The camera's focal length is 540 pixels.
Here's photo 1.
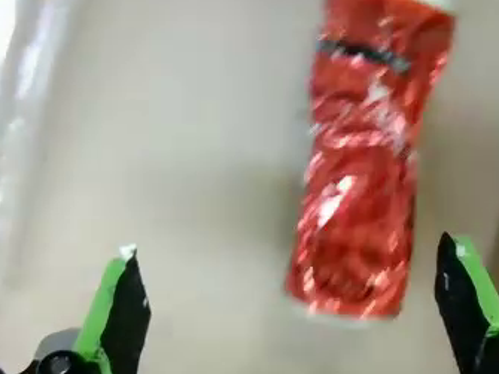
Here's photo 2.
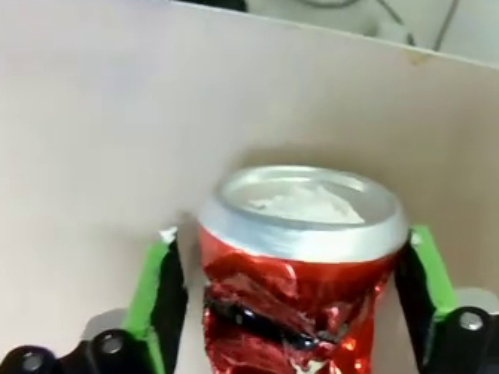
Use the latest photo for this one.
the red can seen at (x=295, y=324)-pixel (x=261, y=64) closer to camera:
the red can seen at (x=295, y=324)
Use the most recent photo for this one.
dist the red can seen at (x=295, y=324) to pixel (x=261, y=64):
2.7 inches
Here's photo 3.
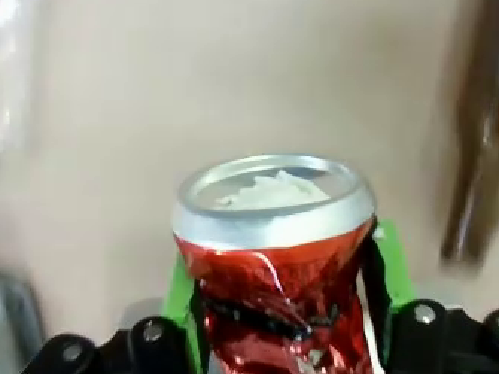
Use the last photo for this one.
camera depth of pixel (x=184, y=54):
11.4 inches
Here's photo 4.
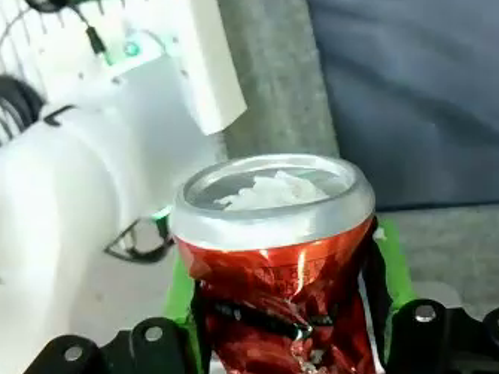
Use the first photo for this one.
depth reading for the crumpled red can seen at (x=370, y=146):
7.5 inches
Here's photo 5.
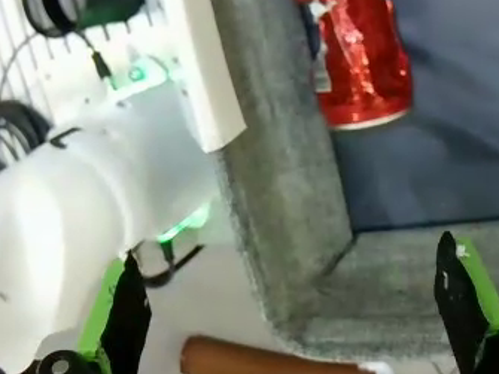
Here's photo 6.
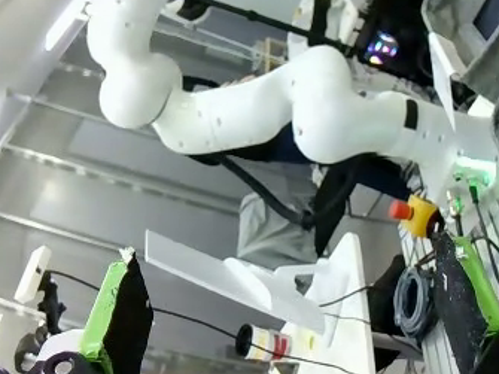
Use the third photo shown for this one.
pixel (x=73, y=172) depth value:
13.5 inches
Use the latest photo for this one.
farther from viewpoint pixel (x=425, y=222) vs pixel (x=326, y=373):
pixel (x=326, y=373)
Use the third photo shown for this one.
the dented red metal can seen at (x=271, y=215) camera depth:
4.9 inches
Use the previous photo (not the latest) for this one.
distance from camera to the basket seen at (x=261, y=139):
10.1 inches
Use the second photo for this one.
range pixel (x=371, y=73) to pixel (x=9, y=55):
4.3 inches
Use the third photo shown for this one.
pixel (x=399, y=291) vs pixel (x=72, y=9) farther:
pixel (x=72, y=9)
